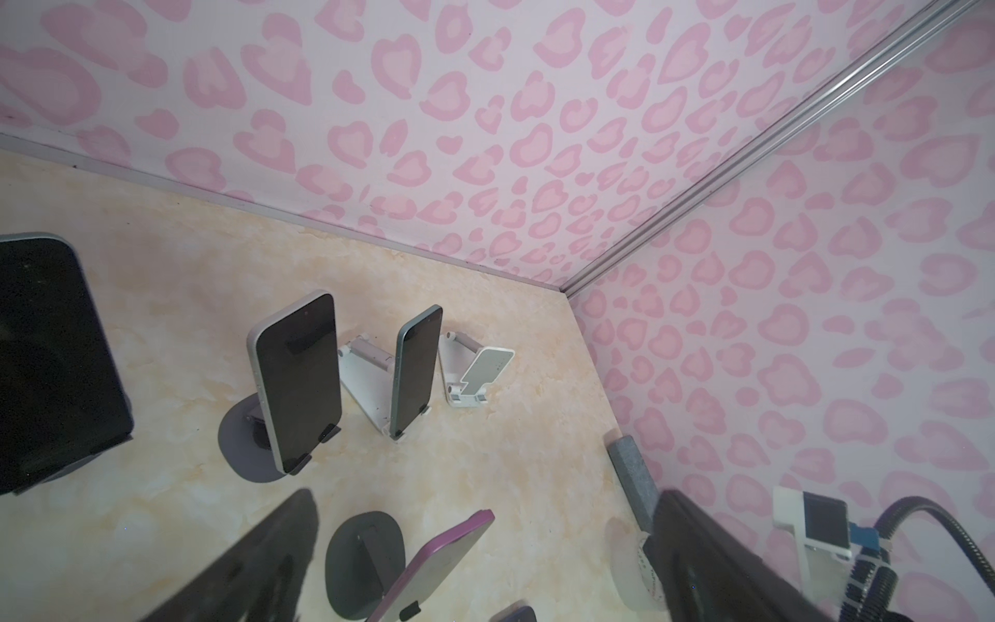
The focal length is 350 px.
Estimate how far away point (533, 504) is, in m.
0.519
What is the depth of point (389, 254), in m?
0.577
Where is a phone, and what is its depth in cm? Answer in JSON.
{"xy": [295, 340], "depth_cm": 25.5}
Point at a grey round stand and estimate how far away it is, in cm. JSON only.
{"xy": [243, 441], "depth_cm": 33.2}
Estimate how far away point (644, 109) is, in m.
0.539
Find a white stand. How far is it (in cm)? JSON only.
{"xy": [474, 364], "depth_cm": 47.9}
